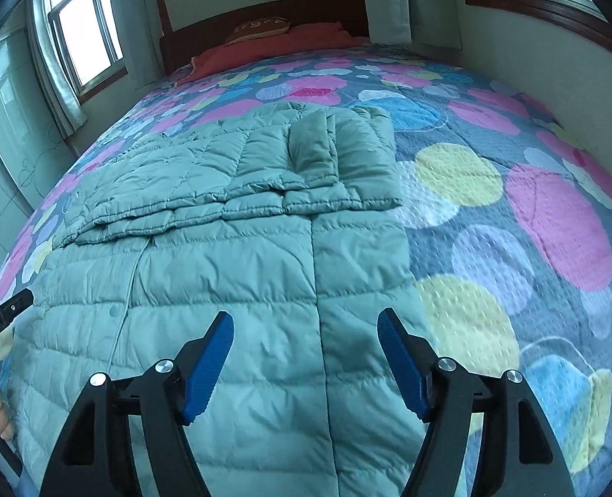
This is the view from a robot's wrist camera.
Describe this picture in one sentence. A pale green quilted garment lies partly folded on a bed with a colorful dotted cover, with a gripper's two fingers in the foreground.
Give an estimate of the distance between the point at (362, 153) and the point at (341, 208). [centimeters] 6.5 centimetres
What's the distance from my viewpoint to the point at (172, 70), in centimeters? 126.6 centimetres
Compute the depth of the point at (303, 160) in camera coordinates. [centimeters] 22.5 centimetres
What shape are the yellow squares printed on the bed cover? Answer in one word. Round
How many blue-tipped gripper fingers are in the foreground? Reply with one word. Two
